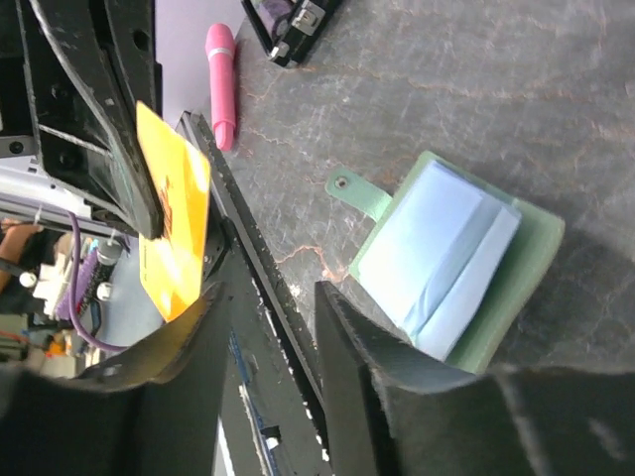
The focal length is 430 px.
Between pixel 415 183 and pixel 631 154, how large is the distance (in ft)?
0.383

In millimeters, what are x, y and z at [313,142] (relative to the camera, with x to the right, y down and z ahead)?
(-5, -94, 423)

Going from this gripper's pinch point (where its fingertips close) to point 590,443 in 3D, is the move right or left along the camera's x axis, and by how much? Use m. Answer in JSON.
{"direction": "right", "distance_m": 0.035}

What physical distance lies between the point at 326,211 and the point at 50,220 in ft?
2.160

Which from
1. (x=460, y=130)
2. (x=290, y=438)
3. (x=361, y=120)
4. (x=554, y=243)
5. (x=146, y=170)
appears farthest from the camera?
(x=361, y=120)

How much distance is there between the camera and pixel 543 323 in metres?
0.221

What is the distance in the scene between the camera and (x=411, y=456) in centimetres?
5.7

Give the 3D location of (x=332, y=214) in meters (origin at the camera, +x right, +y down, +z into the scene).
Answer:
(0.012, -0.020, 0.371)

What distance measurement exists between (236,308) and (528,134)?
31.7cm

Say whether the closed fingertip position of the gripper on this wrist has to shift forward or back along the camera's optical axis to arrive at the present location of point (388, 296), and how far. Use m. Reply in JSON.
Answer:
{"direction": "forward", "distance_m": 0.132}

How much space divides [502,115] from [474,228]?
74 millimetres

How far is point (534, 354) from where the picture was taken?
0.221 metres

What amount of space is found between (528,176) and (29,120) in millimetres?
258

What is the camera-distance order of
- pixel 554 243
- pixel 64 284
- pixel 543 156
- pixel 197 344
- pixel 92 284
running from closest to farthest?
pixel 197 344
pixel 554 243
pixel 543 156
pixel 92 284
pixel 64 284

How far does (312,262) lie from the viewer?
37.7cm

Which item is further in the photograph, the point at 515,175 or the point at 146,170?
the point at 515,175

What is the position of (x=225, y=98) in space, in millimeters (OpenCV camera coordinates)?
(-127, -193, 582)

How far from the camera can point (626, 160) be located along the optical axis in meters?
0.212

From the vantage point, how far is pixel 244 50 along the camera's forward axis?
62.7 centimetres

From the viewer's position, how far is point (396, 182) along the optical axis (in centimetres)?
32.3

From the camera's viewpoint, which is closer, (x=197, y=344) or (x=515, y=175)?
(x=197, y=344)

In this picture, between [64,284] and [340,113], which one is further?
[64,284]

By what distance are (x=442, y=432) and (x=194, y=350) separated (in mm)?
53

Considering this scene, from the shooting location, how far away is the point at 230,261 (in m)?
0.491

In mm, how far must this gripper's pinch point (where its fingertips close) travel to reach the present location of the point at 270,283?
277

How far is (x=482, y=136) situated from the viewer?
276mm

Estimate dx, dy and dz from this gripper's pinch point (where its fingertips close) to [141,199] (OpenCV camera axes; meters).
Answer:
(-0.049, -0.032, 0.003)
